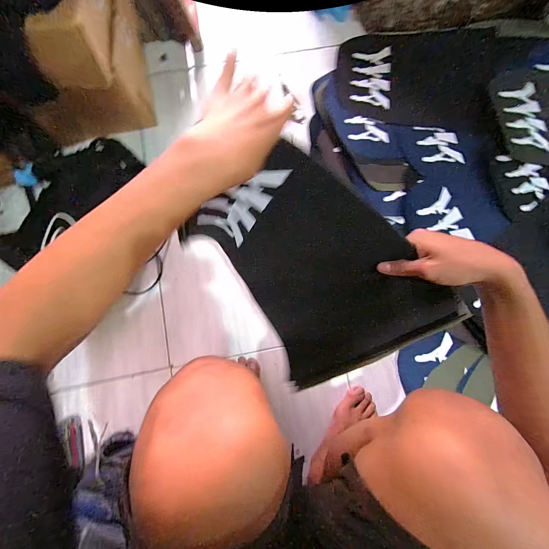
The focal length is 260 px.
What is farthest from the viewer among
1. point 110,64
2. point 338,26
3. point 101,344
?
point 338,26

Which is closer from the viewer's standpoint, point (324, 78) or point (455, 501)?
point (455, 501)

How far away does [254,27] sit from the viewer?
2.446ft

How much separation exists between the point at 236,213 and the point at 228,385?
13.11 inches

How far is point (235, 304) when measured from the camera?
62.1cm

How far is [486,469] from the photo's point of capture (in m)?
0.174

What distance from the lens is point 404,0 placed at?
653 millimetres

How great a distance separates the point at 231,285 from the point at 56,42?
0.521 m

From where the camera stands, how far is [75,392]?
0.581m

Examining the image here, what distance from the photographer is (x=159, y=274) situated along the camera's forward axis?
2.065 ft

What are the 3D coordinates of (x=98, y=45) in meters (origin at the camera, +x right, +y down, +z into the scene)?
(-0.307, -0.399, 0.446)

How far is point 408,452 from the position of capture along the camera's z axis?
0.200 meters

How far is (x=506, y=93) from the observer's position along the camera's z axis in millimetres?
663

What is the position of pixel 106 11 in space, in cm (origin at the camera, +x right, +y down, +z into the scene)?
(-31.0, -48.3, 47.0)

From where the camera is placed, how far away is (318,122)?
2.250 feet

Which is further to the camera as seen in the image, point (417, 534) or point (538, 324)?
point (538, 324)

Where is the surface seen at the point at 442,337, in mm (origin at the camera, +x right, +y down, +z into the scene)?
(398, 148, 603)

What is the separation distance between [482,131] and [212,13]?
2.634ft

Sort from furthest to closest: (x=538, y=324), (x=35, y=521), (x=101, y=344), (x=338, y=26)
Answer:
(x=338, y=26) → (x=101, y=344) → (x=538, y=324) → (x=35, y=521)

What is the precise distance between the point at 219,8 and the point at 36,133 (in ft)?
1.954

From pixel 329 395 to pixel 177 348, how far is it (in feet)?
1.203

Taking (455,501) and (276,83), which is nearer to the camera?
(455,501)

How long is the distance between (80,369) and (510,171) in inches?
45.39
